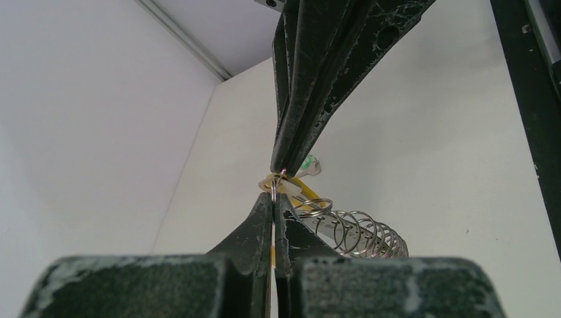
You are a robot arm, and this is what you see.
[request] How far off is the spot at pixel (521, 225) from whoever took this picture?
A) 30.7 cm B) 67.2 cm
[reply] A) 30.7 cm
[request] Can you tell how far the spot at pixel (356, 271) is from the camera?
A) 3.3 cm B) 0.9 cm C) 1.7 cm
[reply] A) 3.3 cm
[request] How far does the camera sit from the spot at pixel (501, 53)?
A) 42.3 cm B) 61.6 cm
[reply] A) 42.3 cm
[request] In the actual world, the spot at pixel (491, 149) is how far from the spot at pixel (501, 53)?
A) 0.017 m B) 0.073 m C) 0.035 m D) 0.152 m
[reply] D) 0.152 m
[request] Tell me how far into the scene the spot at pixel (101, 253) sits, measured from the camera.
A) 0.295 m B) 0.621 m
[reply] B) 0.621 m
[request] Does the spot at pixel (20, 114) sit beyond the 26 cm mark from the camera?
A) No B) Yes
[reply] B) Yes
